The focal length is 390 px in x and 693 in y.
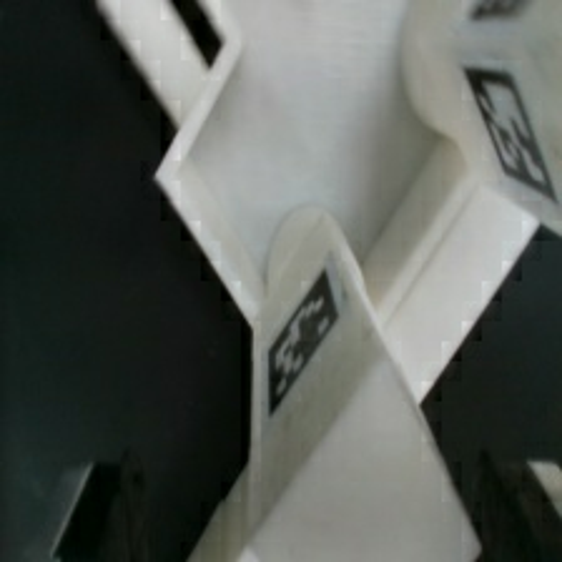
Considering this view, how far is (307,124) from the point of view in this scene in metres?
0.14

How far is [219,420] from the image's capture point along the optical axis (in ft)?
0.53

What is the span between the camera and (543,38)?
6.7 cm

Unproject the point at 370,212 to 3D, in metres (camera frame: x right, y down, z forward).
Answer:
(0.032, -0.014, 0.151)

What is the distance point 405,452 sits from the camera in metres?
0.07

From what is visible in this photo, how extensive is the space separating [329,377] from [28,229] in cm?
12.5

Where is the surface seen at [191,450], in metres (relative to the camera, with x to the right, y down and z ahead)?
(-0.039, 0.041, 0.164)

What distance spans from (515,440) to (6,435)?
214 millimetres

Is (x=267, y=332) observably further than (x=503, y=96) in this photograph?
Yes

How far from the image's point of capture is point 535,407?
0.17 meters

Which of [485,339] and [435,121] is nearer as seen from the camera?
[435,121]

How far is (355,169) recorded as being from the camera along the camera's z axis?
0.15 meters

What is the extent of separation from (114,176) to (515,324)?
162 millimetres

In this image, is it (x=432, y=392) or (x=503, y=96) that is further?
(x=432, y=392)

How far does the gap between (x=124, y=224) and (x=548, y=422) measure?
0.602 feet

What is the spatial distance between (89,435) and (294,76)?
11.4 centimetres

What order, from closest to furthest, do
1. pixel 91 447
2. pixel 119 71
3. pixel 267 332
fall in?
pixel 267 332 → pixel 119 71 → pixel 91 447

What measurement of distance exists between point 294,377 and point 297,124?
0.07m

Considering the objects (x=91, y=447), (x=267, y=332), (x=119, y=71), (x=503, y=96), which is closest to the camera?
(x=503, y=96)

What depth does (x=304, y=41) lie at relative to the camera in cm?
13.9

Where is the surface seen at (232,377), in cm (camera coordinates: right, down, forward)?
(-2.1, 2.3, 16.0)

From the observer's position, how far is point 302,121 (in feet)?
0.47

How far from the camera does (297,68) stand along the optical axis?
0.14 meters
